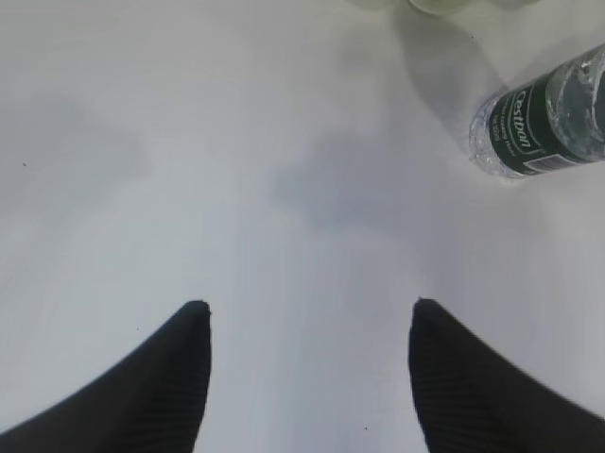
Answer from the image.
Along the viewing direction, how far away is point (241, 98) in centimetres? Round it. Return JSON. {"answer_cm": 29}
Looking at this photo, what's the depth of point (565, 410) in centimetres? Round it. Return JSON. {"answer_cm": 7}
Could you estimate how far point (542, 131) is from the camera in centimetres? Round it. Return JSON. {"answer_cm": 26}
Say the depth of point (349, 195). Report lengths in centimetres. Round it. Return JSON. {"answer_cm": 30}
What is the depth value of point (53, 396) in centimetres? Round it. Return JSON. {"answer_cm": 26}
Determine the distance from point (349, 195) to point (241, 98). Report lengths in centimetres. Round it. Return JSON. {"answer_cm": 9}
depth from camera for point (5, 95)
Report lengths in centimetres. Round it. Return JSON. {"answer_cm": 27}
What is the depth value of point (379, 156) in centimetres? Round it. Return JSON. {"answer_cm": 31}
